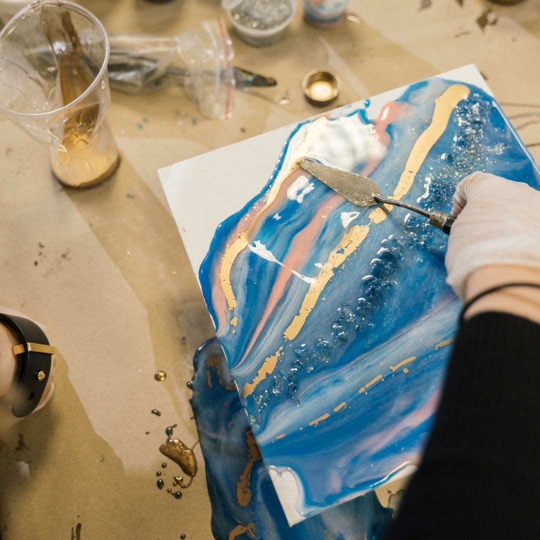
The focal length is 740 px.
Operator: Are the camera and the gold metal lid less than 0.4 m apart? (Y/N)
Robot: N
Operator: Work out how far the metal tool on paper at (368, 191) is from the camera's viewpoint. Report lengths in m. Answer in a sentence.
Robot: The camera is 0.469 m from the metal tool on paper at (368, 191).
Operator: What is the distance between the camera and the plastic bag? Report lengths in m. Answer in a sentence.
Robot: The camera is 0.581 m from the plastic bag.
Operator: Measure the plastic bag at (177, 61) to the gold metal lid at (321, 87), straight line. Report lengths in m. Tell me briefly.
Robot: Approximately 0.114 m.
